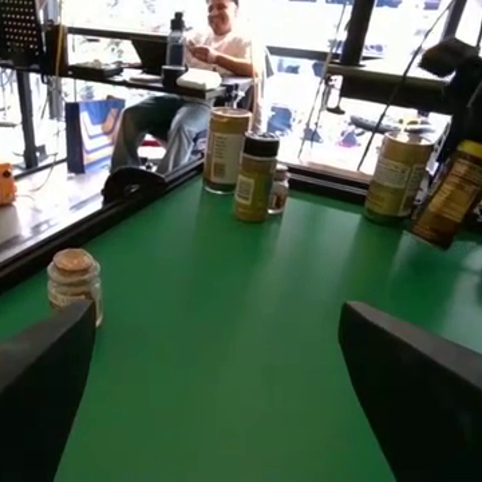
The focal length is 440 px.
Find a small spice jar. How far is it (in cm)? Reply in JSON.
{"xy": [72, 268], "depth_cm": 32.0}
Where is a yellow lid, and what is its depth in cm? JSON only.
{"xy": [471, 147], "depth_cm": 40.9}
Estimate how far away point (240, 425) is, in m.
0.278
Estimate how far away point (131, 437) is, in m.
0.265
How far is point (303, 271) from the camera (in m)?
0.450
